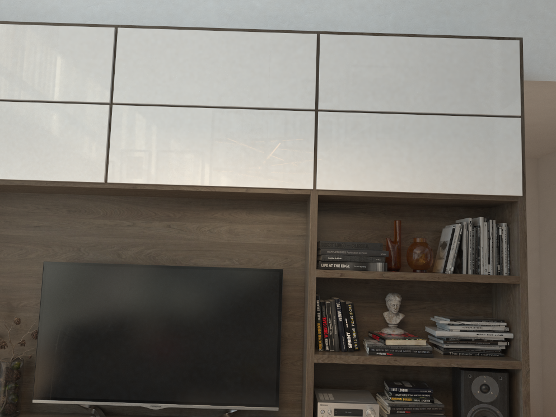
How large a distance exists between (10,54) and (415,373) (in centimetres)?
261

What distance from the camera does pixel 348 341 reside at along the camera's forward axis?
2.40 meters

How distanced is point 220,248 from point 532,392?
356 centimetres

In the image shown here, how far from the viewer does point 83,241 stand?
2.67 metres

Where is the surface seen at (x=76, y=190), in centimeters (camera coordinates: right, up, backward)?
(-102, 9, -250)

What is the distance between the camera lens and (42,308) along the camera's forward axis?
2.50m

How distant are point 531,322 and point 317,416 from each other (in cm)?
318

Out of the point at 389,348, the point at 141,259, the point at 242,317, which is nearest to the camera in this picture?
the point at 389,348

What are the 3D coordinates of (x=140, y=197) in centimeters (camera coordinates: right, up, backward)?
(-75, 6, -270)

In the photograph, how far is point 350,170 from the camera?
7.81 ft

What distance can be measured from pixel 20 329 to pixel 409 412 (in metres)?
2.02

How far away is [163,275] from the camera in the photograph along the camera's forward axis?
2.52m

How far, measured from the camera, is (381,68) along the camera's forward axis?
244cm

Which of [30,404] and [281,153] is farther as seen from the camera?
[30,404]

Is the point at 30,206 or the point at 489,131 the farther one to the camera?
the point at 30,206

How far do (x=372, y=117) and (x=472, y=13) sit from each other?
102cm

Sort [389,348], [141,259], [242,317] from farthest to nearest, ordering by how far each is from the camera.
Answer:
[141,259]
[242,317]
[389,348]

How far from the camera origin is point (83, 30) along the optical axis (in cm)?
245

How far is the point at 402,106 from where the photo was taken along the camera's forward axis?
7.92 feet

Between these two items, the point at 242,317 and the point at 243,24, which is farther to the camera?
the point at 243,24

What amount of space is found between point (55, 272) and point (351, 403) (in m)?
1.60

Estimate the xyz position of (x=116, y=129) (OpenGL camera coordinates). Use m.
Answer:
(-0.78, 0.38, -2.40)

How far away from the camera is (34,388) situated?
2.46 meters
